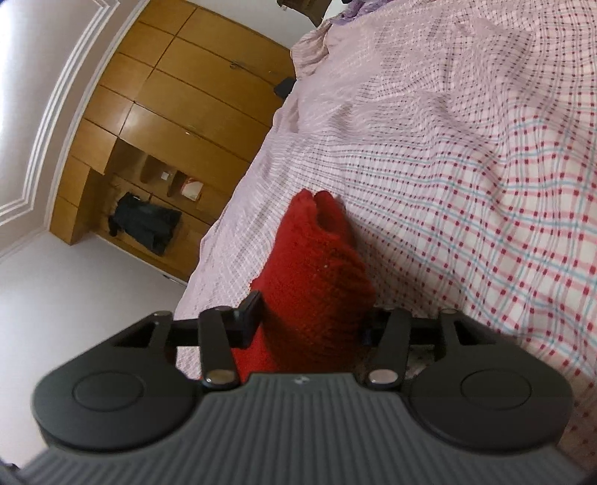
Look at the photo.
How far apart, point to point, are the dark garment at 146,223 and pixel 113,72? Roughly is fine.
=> approximately 1812 mm
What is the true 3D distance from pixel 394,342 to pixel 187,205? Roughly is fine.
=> approximately 3411 mm
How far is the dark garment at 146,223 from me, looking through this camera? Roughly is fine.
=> approximately 2927 mm
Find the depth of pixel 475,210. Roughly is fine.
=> approximately 92 mm
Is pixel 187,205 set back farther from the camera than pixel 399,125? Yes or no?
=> yes
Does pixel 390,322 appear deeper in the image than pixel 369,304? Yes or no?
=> no
